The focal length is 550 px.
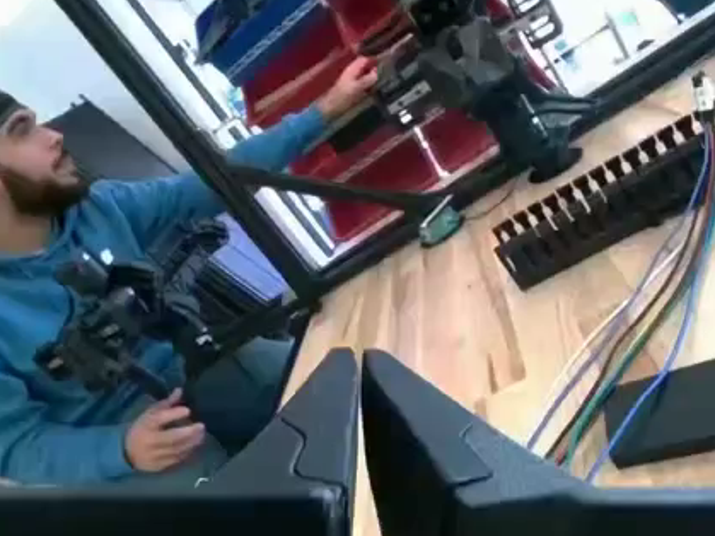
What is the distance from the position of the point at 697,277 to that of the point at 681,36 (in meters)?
0.469

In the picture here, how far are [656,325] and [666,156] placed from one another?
0.159 meters

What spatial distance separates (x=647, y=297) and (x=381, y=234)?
0.464 meters

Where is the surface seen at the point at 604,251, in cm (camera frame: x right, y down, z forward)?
(19.8, -1.3, 46.4)

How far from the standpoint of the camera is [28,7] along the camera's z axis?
2237 mm

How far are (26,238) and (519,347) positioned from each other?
2.155ft

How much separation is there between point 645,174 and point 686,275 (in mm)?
110

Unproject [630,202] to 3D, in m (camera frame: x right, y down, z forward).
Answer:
(0.219, -0.053, 0.467)

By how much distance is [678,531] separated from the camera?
0.035 m

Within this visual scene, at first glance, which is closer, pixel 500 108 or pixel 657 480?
pixel 657 480

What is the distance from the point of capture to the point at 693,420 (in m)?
0.282

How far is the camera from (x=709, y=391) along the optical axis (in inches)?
11.43

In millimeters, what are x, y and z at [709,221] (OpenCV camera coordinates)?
(246, -33, 409)

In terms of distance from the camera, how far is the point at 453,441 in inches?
2.70

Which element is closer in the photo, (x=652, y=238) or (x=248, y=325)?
(x=652, y=238)

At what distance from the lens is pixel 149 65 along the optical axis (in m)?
0.726

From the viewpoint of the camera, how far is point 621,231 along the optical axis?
464mm

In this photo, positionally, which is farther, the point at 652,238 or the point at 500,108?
the point at 500,108

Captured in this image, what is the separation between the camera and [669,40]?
0.726 m

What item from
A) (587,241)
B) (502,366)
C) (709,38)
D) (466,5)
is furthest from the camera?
(709,38)

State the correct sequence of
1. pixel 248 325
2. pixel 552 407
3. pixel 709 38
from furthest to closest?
pixel 248 325 → pixel 709 38 → pixel 552 407

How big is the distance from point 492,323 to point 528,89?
335mm

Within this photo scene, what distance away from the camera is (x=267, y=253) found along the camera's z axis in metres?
0.788
